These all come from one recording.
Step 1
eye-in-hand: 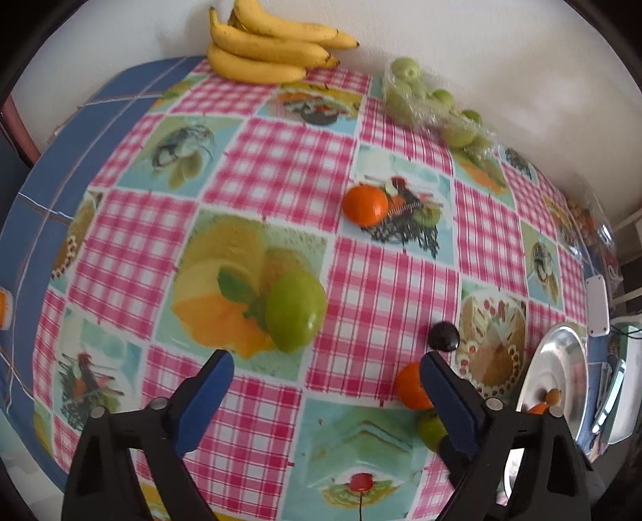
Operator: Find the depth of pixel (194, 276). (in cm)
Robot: 17.1 cm
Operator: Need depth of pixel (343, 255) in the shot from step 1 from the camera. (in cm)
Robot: 19.7 cm
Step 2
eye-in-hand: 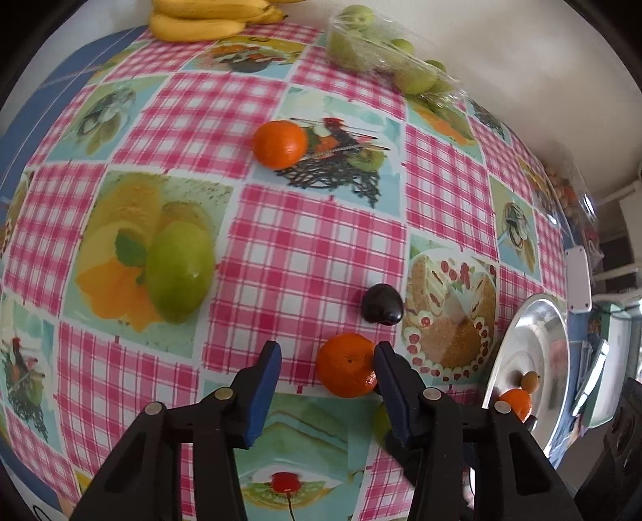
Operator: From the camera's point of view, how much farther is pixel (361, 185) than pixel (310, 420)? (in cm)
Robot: 3.9 cm
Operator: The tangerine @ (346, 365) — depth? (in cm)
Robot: 12.0 cm
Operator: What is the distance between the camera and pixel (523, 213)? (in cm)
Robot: 24.9 cm
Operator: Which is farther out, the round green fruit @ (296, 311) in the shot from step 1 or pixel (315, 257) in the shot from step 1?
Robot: Pixel (315, 257) in the shot from step 1
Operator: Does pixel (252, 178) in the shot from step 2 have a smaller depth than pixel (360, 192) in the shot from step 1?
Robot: Yes
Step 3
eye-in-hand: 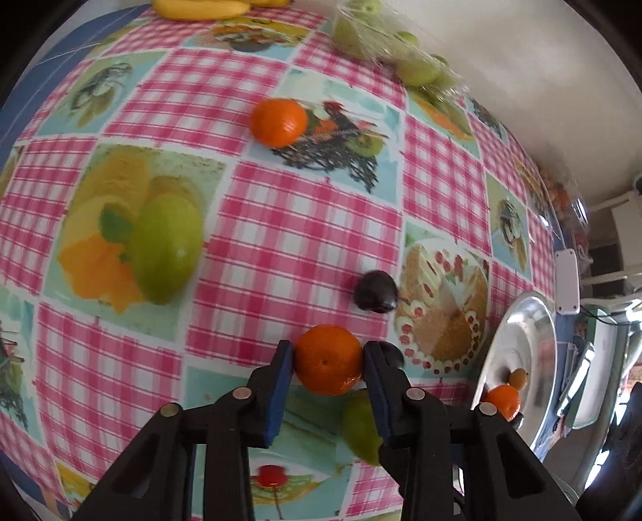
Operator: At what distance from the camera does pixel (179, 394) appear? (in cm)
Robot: 11.0 cm
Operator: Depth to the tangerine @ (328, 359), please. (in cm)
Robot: 11.2 cm
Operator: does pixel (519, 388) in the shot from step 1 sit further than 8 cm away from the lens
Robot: Yes
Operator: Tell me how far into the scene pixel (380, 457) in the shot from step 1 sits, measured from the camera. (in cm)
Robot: 15.5 cm
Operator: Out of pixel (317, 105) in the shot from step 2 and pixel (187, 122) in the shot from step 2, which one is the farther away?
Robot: Pixel (317, 105) in the shot from step 2
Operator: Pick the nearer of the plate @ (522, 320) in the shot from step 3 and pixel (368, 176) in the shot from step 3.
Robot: Pixel (368, 176) in the shot from step 3
